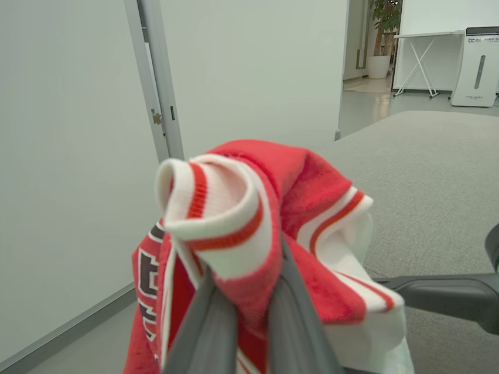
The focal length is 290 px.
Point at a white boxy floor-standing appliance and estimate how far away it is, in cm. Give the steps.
Pixel: (486, 39)
Edge pixels: (472, 105), (489, 27)
Size in pixels = sqrt((489 - 472)^2 + (105 - 27)^2) = 80 px
Real size: about 71.7 cm
Depth = focal length * real size / size in pixels = 290 * 71.7 / 80 = 259.9 cm
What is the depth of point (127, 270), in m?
0.735
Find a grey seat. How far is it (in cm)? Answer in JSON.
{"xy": [452, 170], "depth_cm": 56.3}
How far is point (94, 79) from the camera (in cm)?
57.0
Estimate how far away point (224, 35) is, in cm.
77.1
